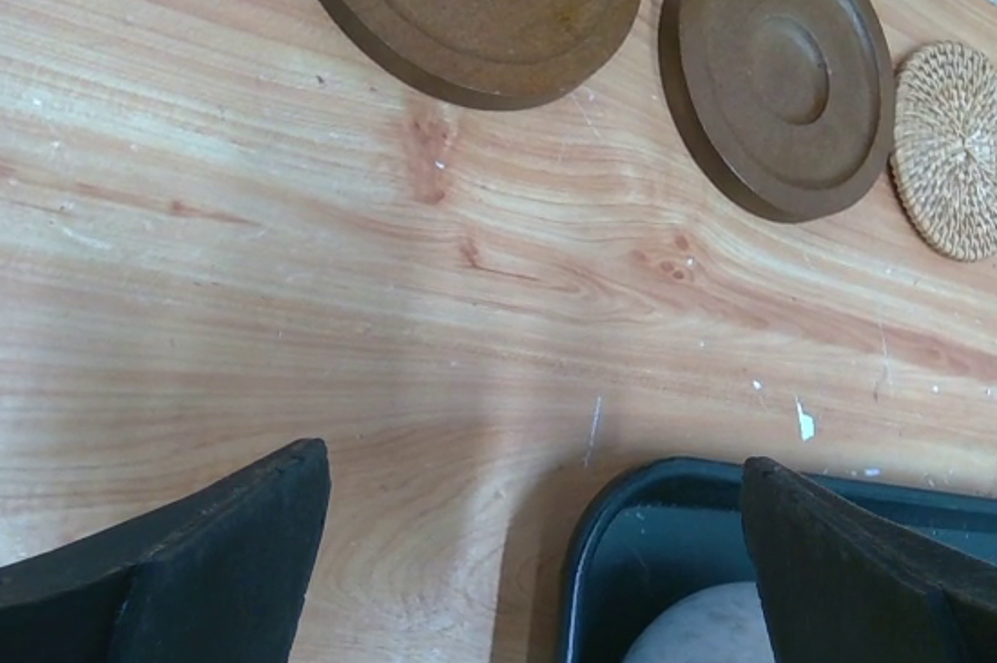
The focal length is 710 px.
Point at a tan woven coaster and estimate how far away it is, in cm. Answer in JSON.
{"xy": [961, 158], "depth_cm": 30.7}
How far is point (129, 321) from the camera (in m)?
0.16
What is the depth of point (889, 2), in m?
0.30
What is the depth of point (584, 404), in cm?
22.1
